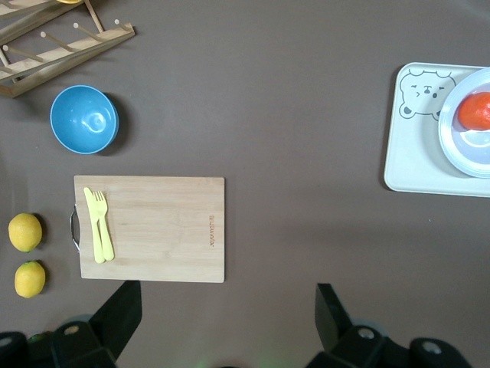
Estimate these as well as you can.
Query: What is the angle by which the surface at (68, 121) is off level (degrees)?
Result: 42°
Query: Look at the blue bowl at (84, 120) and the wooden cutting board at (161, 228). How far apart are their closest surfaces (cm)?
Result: 5.1 centimeters
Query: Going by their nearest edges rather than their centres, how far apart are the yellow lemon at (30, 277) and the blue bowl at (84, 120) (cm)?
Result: 27.3 centimeters
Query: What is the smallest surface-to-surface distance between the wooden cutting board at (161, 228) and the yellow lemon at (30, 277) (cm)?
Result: 7.8 centimeters
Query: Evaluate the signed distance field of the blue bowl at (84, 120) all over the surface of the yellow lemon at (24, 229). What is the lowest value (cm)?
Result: 17.5 centimeters
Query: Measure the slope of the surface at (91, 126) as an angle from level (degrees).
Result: 7°
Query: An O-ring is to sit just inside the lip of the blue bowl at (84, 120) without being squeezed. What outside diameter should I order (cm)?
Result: 12.2 centimeters
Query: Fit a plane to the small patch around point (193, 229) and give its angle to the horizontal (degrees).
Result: 1°
